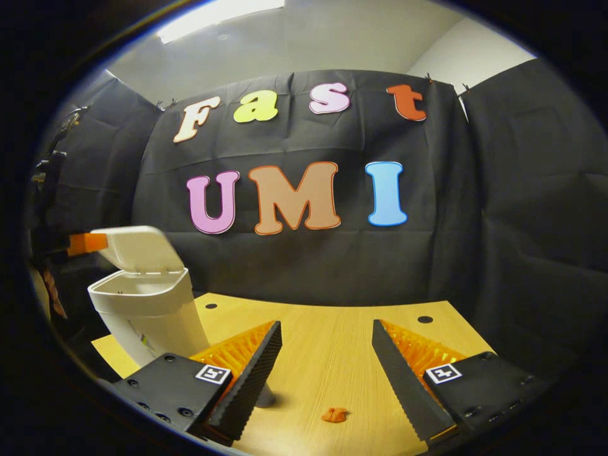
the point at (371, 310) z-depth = 70.3 cm
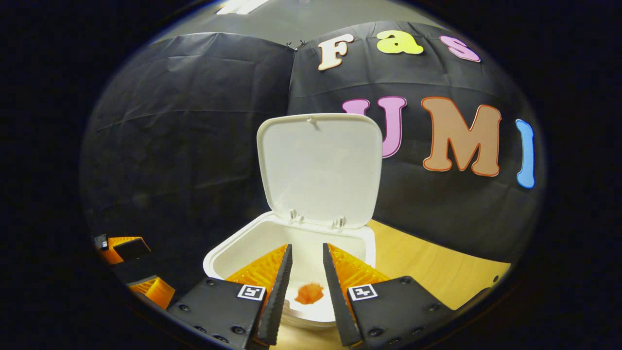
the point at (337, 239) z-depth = 26.2 cm
